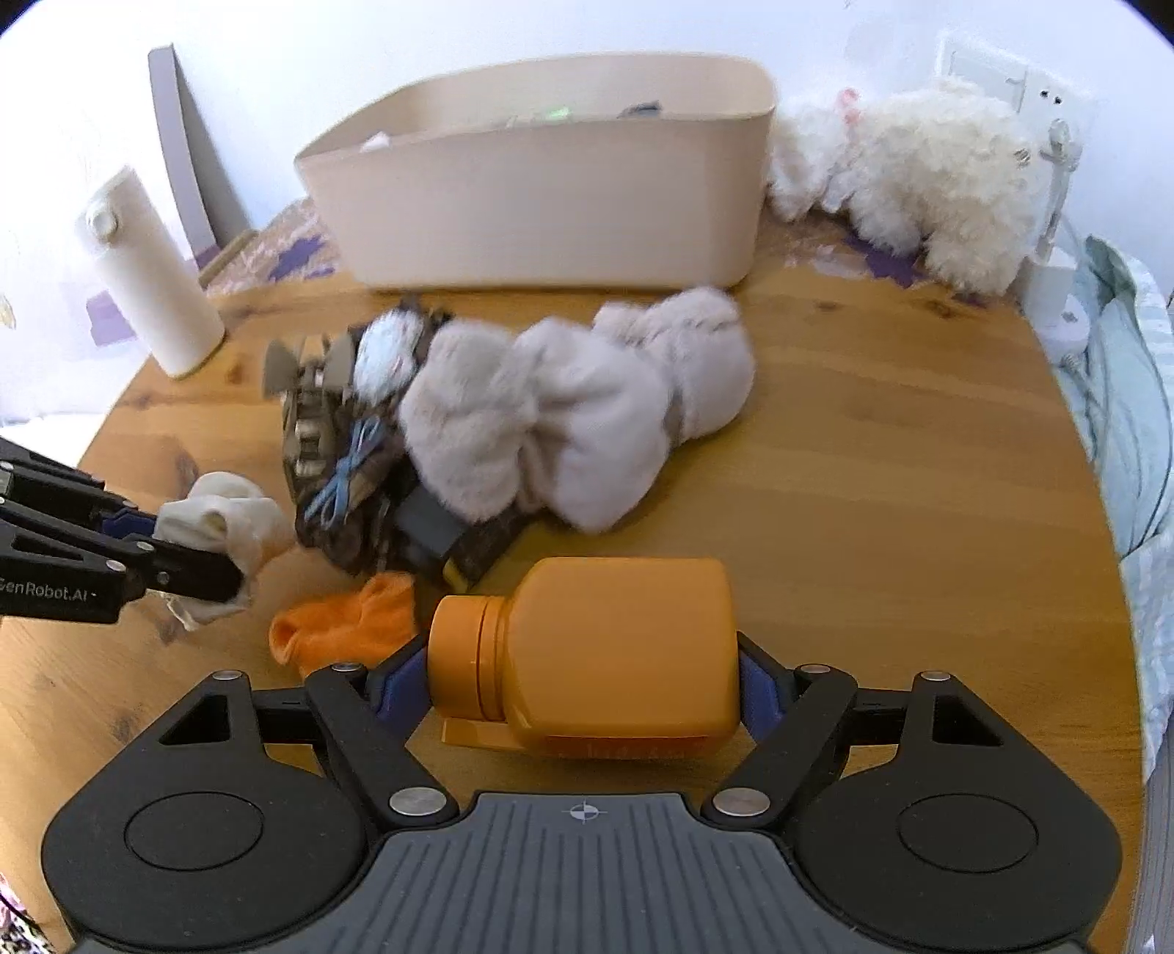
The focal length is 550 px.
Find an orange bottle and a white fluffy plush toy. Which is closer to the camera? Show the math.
Orange bottle: at (602, 652), depth ~ 10.9 cm
White fluffy plush toy: at (932, 175), depth ~ 25.5 cm
Depths: 10.9 < 25.5
Closer to the camera: orange bottle
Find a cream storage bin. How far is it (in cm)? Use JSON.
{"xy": [543, 197], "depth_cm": 24.5}
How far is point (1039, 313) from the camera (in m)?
0.256
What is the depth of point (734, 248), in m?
0.272
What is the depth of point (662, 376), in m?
0.208
